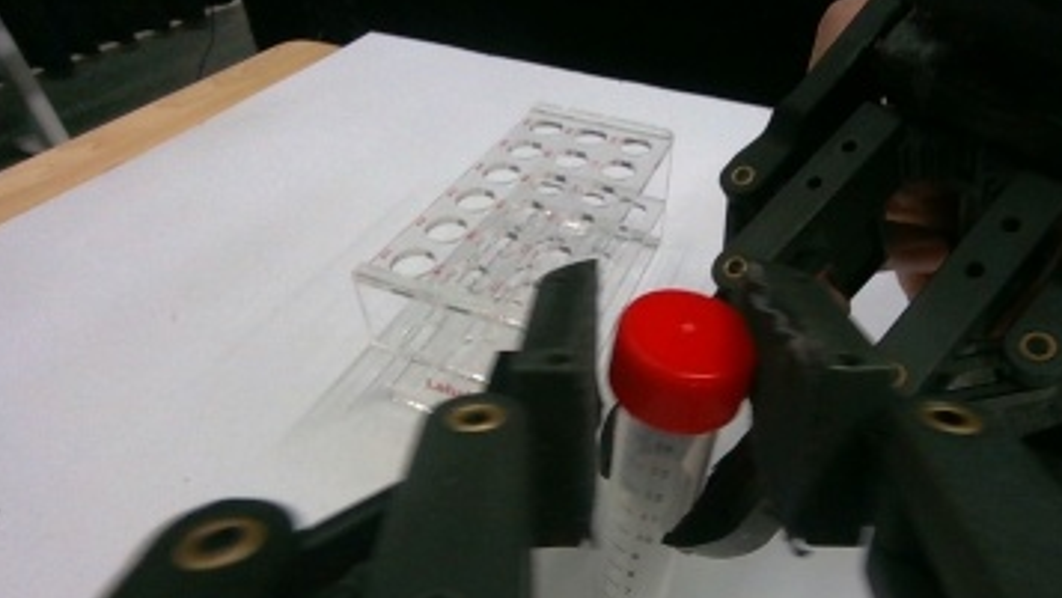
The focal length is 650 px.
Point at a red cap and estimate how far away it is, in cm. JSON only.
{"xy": [679, 373], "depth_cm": 9.2}
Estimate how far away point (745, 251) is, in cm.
13.5
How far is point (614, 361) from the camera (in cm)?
9.8
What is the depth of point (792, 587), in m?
0.229
